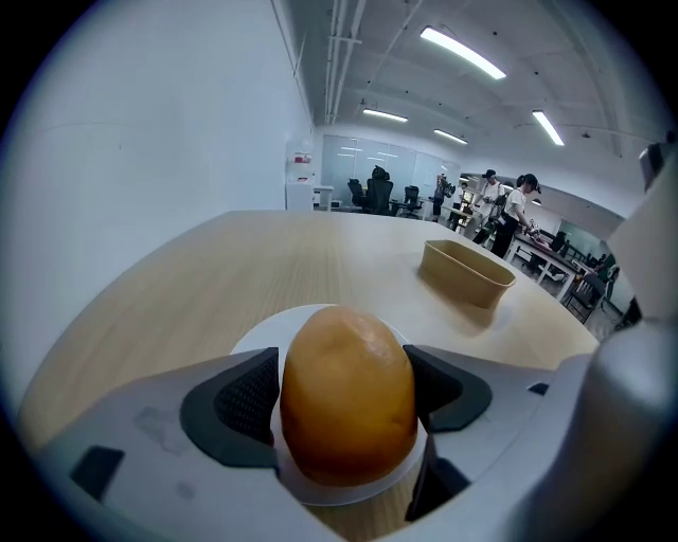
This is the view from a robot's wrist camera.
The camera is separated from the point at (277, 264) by 9.5 in.
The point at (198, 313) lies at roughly 5.3 in from the camera.
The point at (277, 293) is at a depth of 7.1 in.
